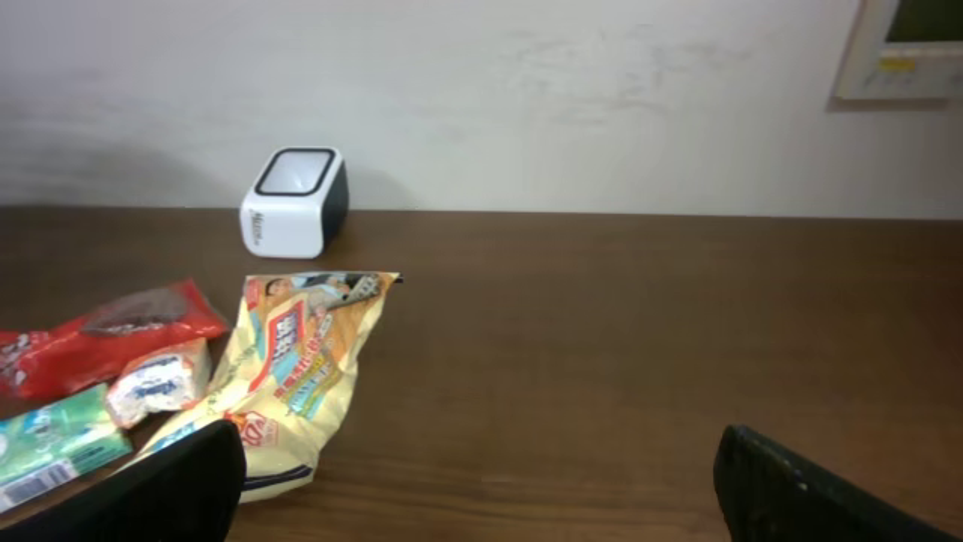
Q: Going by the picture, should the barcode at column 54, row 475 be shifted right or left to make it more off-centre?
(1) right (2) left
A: (2) left
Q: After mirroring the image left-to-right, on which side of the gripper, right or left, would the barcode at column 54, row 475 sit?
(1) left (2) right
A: (2) right
